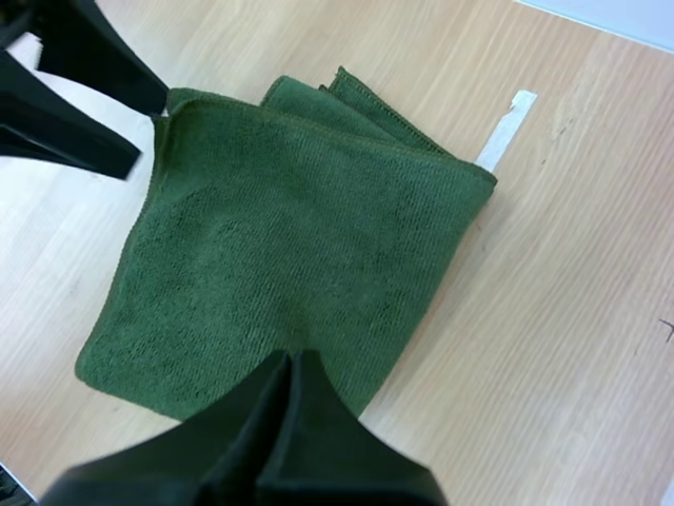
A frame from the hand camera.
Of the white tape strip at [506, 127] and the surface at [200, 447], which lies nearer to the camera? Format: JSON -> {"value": "surface at [200, 447]"}
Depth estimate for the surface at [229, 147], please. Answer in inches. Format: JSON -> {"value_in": 9.4}
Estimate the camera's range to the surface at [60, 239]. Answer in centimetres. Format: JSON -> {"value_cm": 30.4}
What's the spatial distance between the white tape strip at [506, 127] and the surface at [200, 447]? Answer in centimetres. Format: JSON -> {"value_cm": 25.8}
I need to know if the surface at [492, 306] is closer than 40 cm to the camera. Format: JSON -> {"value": true}
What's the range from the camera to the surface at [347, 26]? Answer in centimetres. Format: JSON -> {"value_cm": 29.5}
